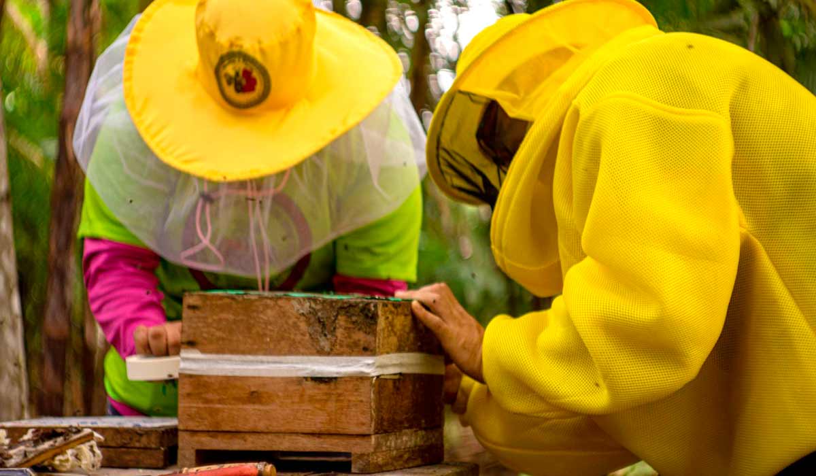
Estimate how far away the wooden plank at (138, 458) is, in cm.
211.9
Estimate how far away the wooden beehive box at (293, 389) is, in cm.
206.4
